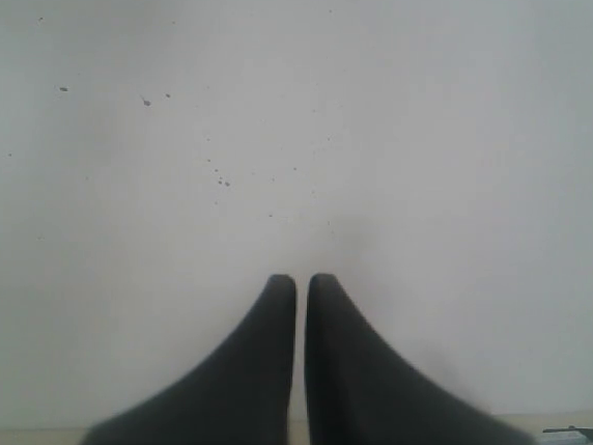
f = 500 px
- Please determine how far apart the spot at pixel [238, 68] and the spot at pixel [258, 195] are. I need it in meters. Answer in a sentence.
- The distance of the spot at pixel [238, 68] from the spot at pixel [258, 195] is about 0.167 meters.
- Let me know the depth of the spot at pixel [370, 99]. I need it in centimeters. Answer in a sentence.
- The spot at pixel [370, 99] has a depth from the camera of 68.1 centimeters.
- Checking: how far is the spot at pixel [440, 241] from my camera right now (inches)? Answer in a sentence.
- In camera coordinates, the spot at pixel [440, 241] has a depth of 29.0 inches.
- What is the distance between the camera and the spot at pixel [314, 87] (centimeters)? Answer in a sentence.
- The spot at pixel [314, 87] sits 66.3 centimeters from the camera.
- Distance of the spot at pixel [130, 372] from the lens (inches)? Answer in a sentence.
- From the viewpoint of this photo, the spot at pixel [130, 372] is 26.2 inches away.
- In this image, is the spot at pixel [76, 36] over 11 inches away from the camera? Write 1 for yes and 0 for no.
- 1
